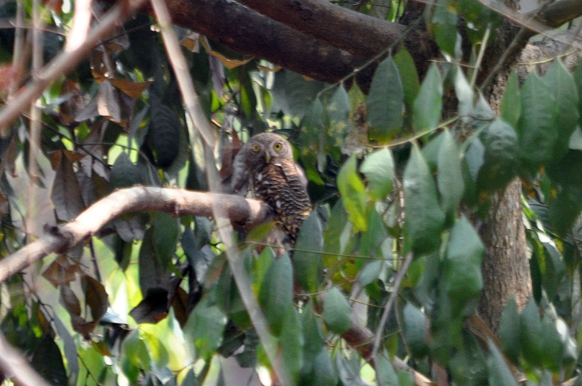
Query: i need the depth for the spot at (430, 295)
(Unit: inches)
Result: Its depth is about 54.2 in.
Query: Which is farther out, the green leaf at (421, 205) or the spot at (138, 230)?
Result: The spot at (138, 230).
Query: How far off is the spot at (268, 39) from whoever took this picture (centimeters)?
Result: It's about 175.7 cm away.
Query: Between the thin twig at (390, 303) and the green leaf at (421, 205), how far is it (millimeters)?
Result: Close to 190 mm.
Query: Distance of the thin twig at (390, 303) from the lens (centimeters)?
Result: It's 134.2 cm away.
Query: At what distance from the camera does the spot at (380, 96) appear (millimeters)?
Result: Depth: 1423 mm.
